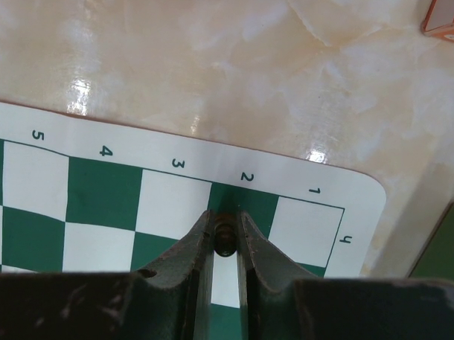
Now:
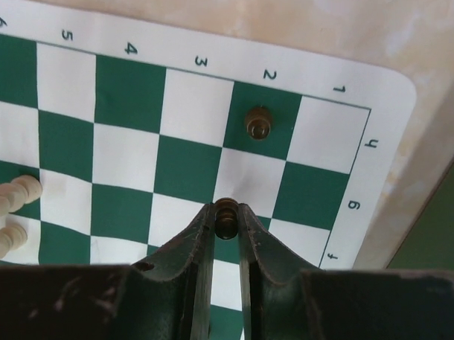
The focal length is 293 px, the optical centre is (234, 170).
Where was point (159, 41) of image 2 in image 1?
[135, 143]
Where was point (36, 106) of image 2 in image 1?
[0, 203]
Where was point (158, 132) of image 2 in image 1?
[133, 230]
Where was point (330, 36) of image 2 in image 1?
[305, 142]
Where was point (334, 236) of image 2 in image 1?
hidden
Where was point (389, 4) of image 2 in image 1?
[358, 115]
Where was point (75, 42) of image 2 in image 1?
[47, 142]
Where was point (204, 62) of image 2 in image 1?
[181, 164]
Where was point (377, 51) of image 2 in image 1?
[349, 156]
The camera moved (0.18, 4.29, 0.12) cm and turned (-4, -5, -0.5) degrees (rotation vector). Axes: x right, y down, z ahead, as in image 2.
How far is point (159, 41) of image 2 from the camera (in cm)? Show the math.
Match in image 1: (135, 143)
Lens distortion: small
With the camera's turn undone = (135, 143) rotated by (4, 5, 0.5) degrees = (162, 122)
Parallax in y = 122 - 41 = 81 px
Pixels from centre = 122 - 170 = -48 px
Depth = (focal length × move down - pixels from centre × move ahead) / parallax = (293 × 4.29 - (-48) × 0.12) / 81 = (1256.97 - (-5.76)) / 81 = 1262.73 / 81 = 15.6 cm
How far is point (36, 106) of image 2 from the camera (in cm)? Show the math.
Match in image 1: (0, 203)
Lens distortion: small
With the camera's turn undone = (0, 203) rotated by (4, 5, 0.5) degrees = (40, 179)
Parallax in y = 179 - 106 = 73 px
Pixels from centre = 179 - 170 = 9 px
Depth = (focal length × move down - pixels from centre × move ahead) / parallax = (293 × 4.29 - 9 × 0.12) / 73 = (1256.97 - 1.08) / 73 = 1255.89 / 73 = 17.2 cm
